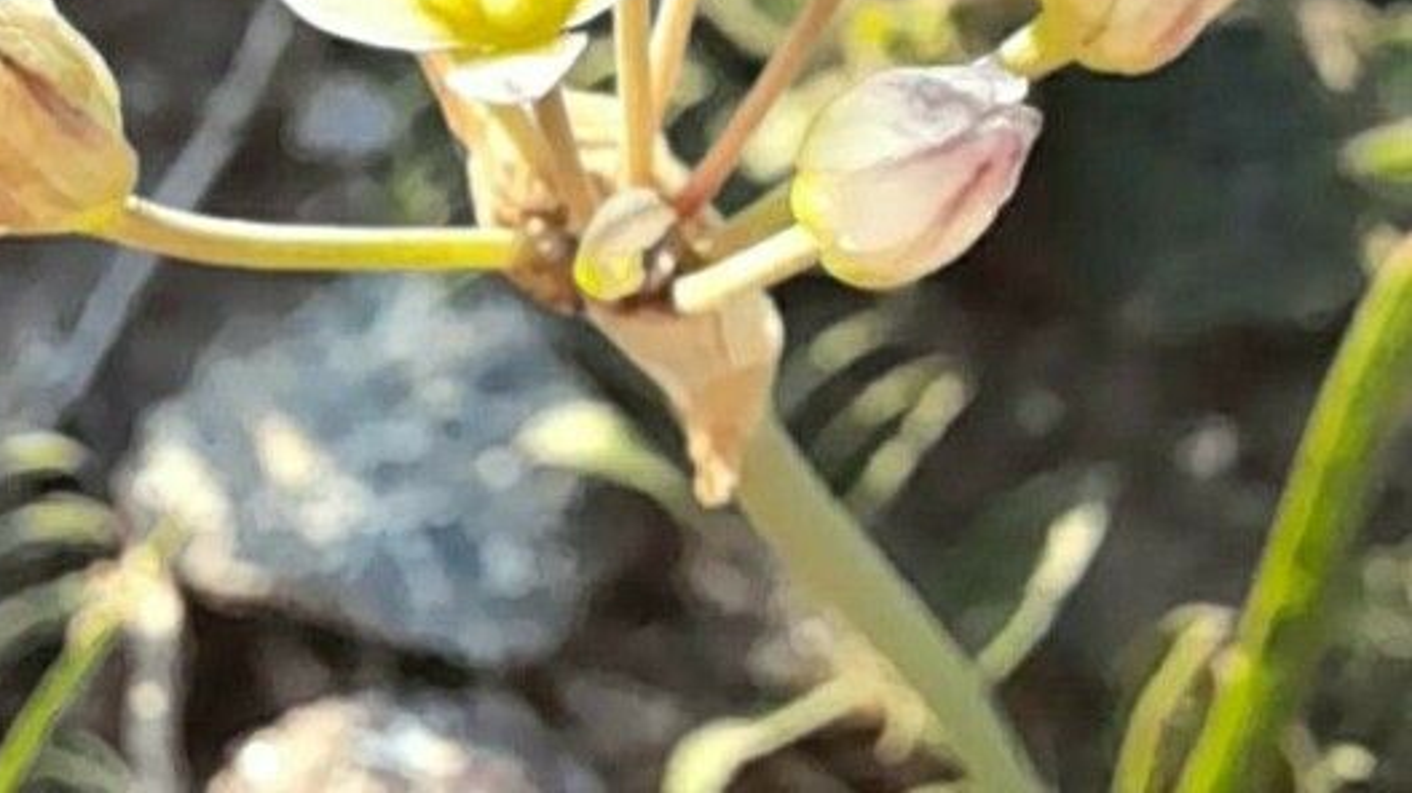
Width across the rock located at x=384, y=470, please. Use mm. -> ~23 mm.
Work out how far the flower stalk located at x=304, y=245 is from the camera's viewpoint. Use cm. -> ~17.6 cm.
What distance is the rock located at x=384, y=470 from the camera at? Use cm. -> ~23.7 cm.
